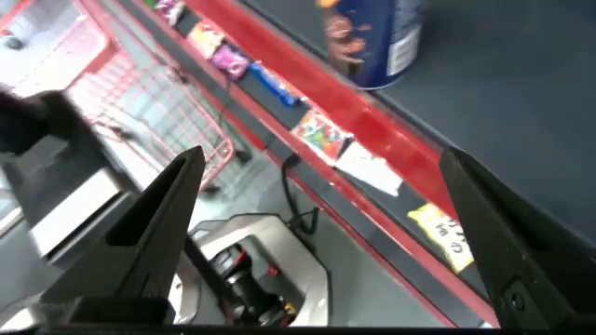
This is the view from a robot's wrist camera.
Pixel (x=489, y=78) lies at roughly 21.1 cm from the camera.
The range from the camera to pixel (x=212, y=203) is 128.6 cm.
Pixel (x=150, y=162) sits 136.1 cm from the camera.
